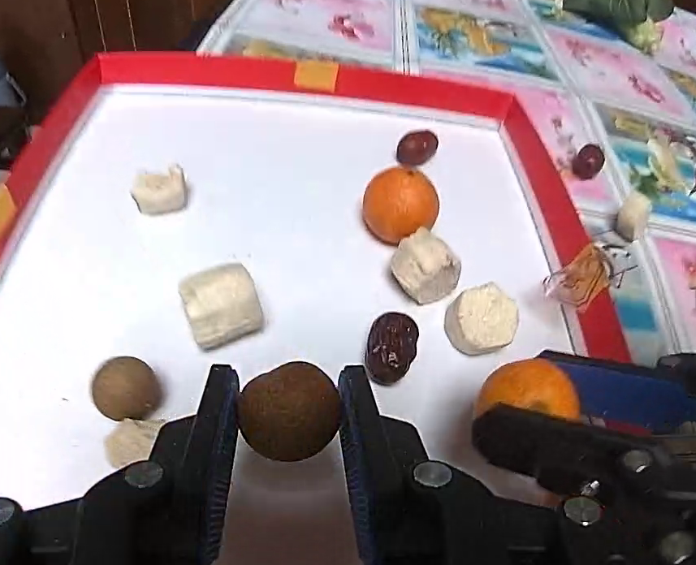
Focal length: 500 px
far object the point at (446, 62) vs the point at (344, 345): The point at (446, 62).
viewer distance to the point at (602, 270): 19.6 centimeters.
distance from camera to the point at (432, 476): 8.1 centimeters.
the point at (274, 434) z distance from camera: 10.7 centimeters.
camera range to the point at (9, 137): 70.0 centimeters.
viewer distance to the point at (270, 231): 21.8 centimeters.
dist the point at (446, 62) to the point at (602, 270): 23.8 centimeters.
